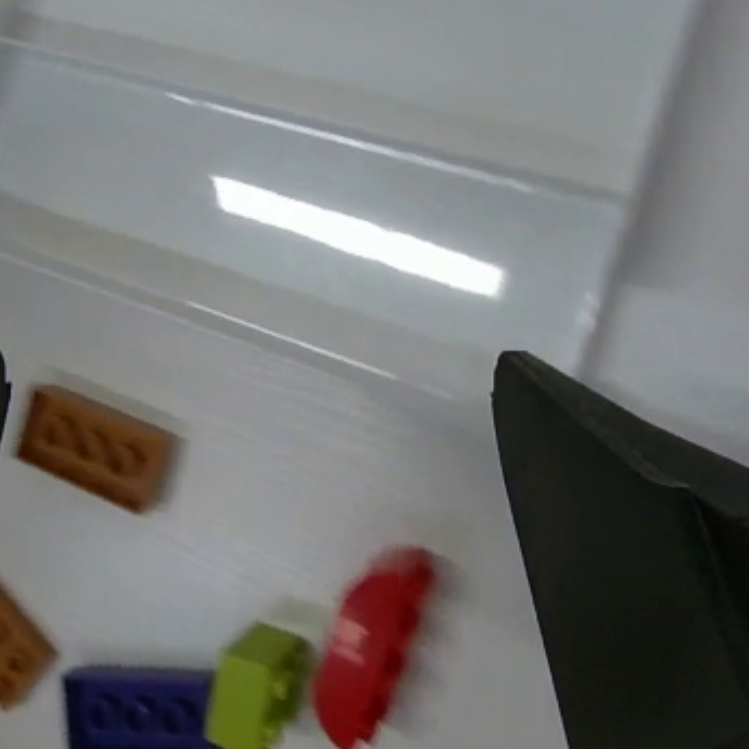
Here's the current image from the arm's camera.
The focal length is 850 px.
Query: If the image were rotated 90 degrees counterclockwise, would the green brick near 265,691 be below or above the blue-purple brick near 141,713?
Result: above
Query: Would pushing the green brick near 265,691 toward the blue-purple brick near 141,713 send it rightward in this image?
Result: no
